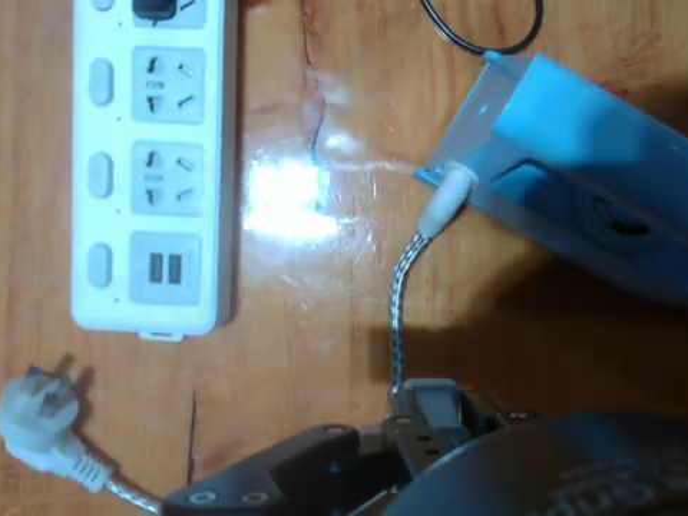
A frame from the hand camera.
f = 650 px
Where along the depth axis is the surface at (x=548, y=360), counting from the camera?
12.8in
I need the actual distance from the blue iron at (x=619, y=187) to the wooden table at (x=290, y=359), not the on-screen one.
7.0in
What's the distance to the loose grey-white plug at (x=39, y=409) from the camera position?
12.3in
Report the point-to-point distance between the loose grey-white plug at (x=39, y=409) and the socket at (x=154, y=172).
5.1in
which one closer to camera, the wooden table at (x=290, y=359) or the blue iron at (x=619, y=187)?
the blue iron
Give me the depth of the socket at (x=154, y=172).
11.6in
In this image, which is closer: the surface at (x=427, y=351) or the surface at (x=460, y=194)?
the surface at (x=460, y=194)
